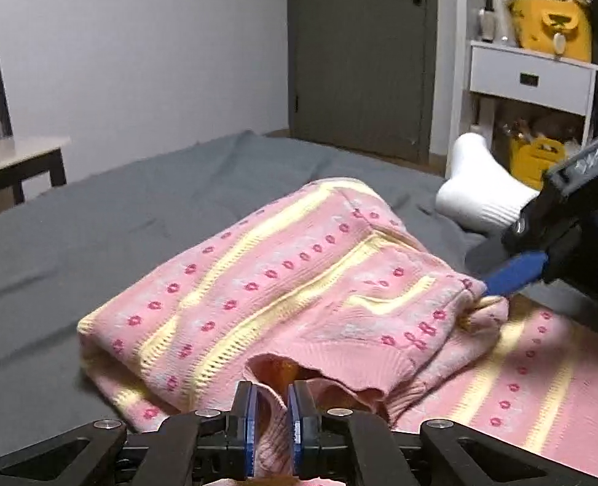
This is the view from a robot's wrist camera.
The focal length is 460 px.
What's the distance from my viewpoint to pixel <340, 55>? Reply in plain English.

2.46m or so.

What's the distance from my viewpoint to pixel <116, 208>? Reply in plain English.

0.52m or so.

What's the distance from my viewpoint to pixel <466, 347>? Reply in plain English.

0.25m or so.

